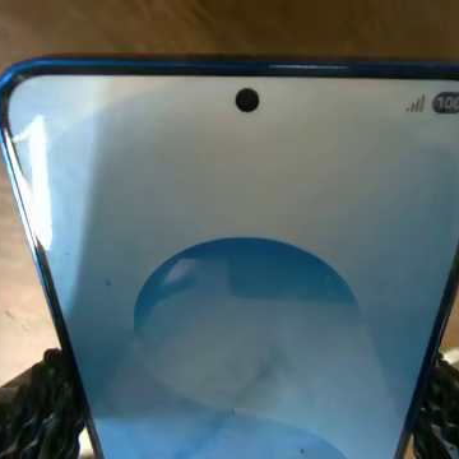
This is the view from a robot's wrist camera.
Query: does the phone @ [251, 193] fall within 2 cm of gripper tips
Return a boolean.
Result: false
